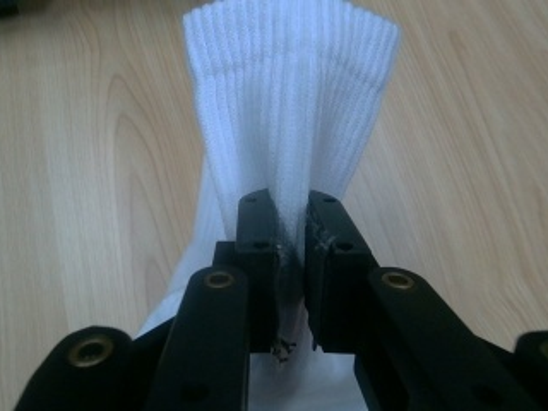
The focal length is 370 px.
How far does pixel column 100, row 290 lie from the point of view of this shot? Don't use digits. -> nineteen centimetres
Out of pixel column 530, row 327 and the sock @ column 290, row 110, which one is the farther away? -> pixel column 530, row 327
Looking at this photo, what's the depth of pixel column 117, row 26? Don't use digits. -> twenty-three centimetres
